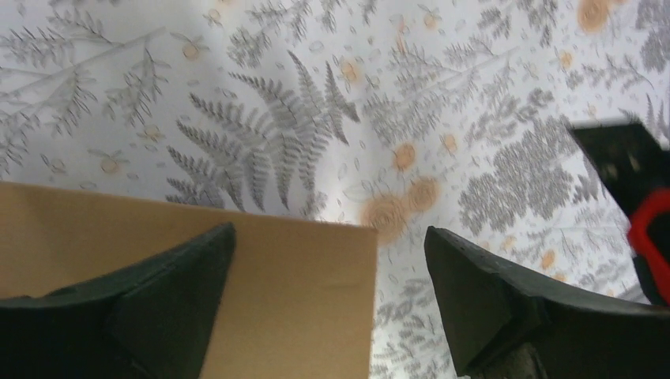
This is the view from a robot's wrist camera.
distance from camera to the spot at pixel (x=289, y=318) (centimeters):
15.6
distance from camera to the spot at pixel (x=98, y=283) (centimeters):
8.2
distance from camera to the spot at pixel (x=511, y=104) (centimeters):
30.7
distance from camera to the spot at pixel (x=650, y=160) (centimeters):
9.8
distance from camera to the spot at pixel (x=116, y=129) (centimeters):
20.9
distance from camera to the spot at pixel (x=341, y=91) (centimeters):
25.2
